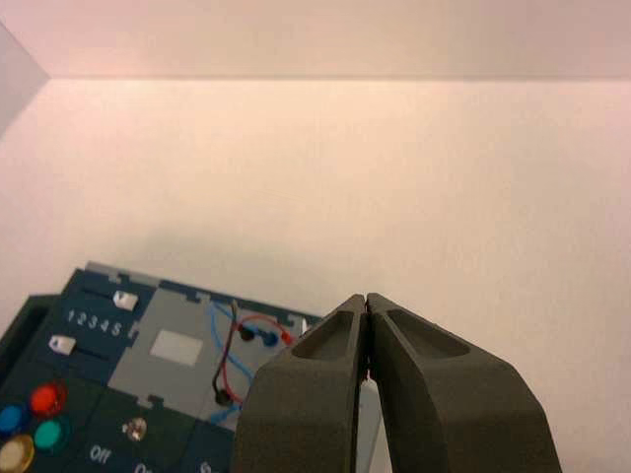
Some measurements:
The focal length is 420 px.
The spot at 283,218 is less than 20 cm from camera, true?
Nope.
Which of the spot at 221,401 and the spot at 119,90 is at the greater distance from the camera?
spot at 119,90
how far away is the spot at 455,172 from the camera in this shot
Measure in centimeters. Leave out the unit.
51.1
Would you say the spot at 48,341 or the spot at 562,375 is farther from the camera?
spot at 48,341
How far back from the lens is the spot at 369,67 in centimeters? Leave out the unit.
62.3
